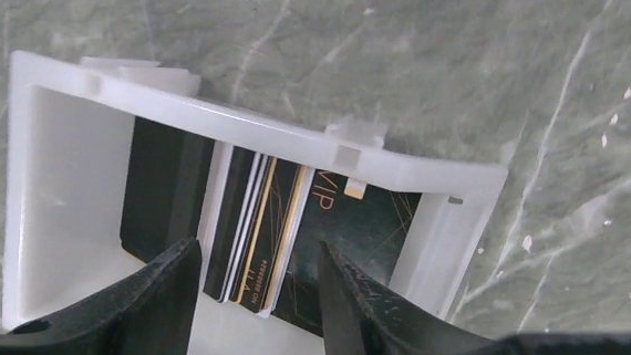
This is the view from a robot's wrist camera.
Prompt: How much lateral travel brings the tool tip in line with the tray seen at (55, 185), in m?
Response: 0.093 meters to the left

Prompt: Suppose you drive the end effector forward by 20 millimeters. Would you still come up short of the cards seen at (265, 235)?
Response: Yes

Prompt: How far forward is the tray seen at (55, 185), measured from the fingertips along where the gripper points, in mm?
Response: 37 millimeters

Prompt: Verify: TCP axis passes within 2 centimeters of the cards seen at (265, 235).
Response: No

